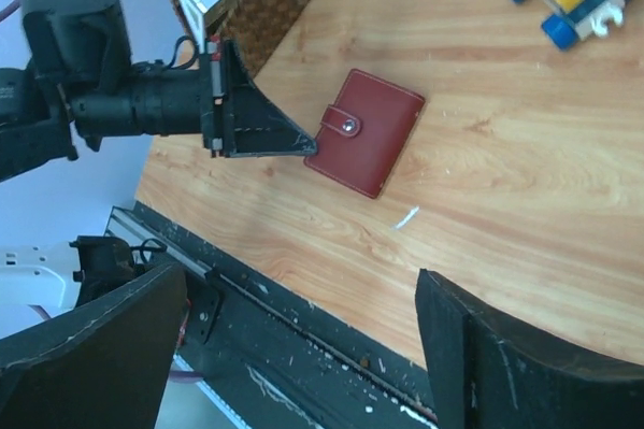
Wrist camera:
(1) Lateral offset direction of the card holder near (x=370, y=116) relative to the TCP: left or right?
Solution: right
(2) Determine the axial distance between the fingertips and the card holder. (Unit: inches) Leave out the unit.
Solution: 10.3
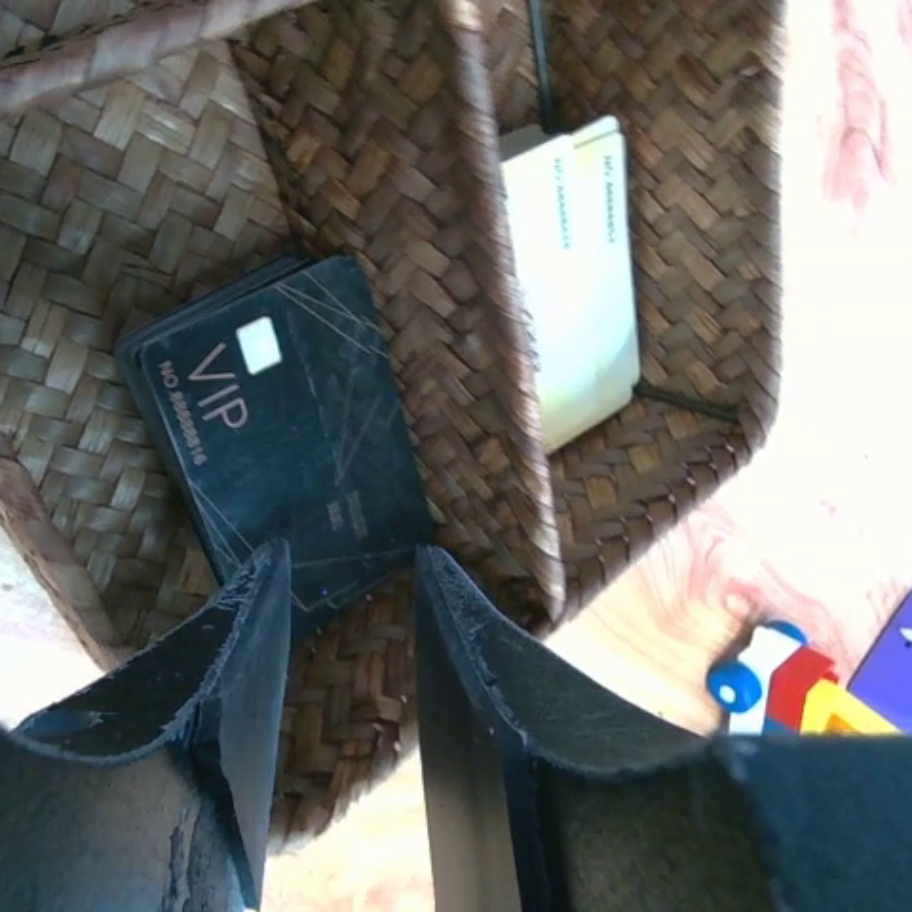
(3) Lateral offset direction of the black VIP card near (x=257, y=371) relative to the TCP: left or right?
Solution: left
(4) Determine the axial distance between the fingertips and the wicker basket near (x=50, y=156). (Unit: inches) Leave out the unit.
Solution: 3.1
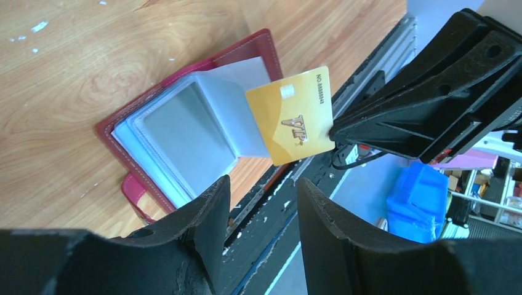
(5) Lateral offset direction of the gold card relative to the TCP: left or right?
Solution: right
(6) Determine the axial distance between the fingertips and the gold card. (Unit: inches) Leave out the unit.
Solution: 2.2
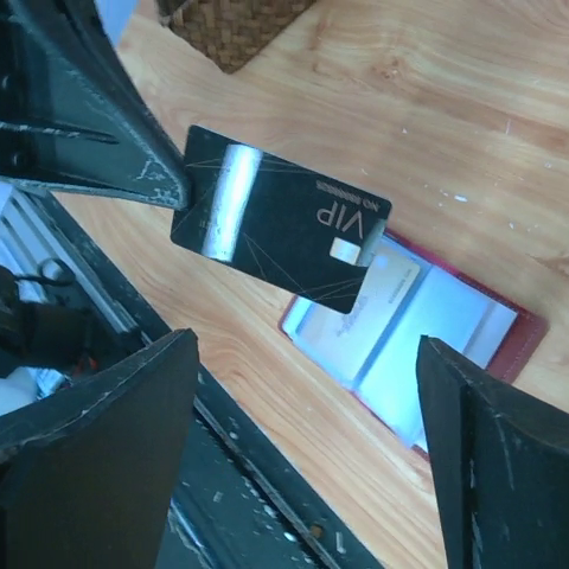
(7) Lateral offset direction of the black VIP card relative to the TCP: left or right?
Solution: left
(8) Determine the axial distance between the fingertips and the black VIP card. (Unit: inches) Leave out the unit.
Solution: 2.6
